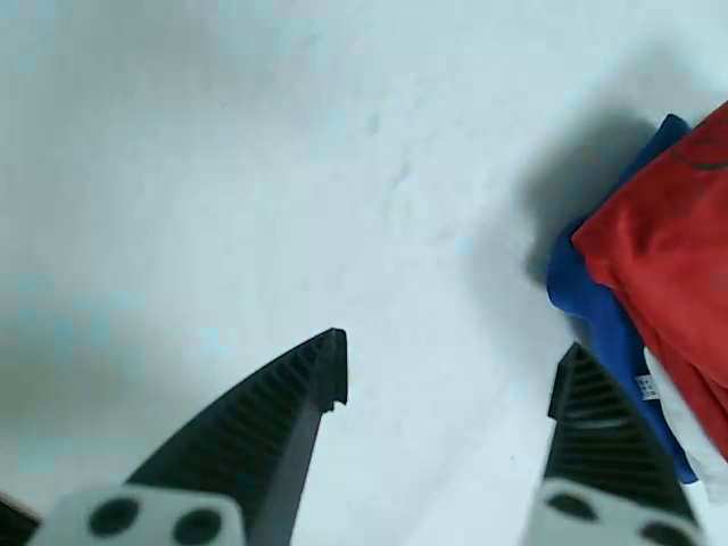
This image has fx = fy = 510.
Along the camera's viewing axis, the point at x=224, y=411 is 100mm out.
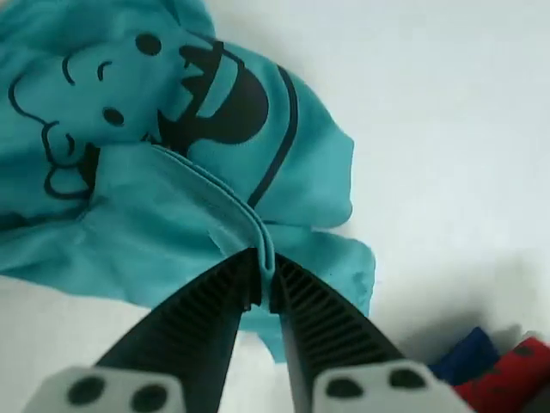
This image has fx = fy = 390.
Along the camera's viewing axis, the point at x=335, y=16 is 236mm out.
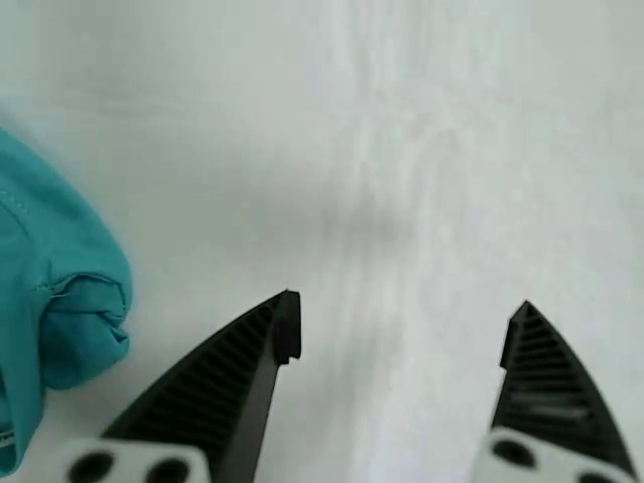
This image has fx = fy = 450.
Along the camera's viewing axis, the point at x=194, y=118 is 179mm out.
